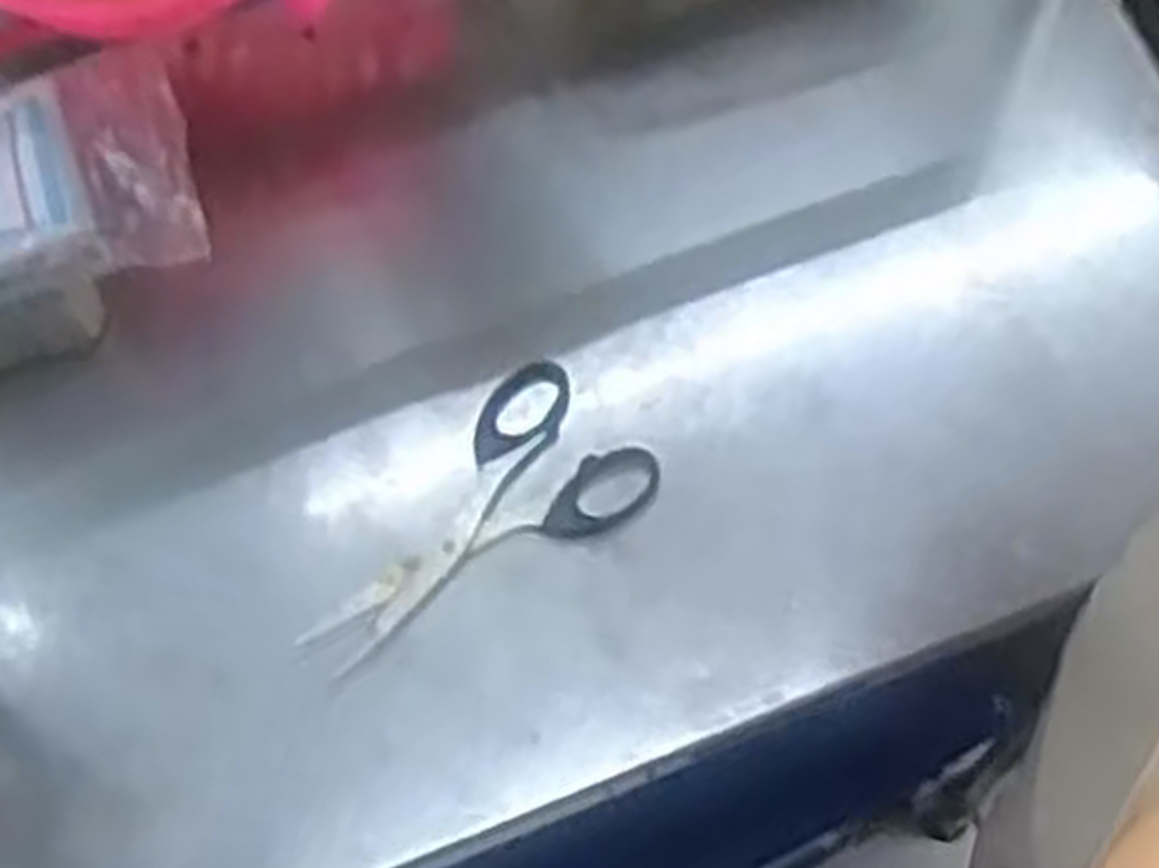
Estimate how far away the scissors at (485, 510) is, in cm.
61.7
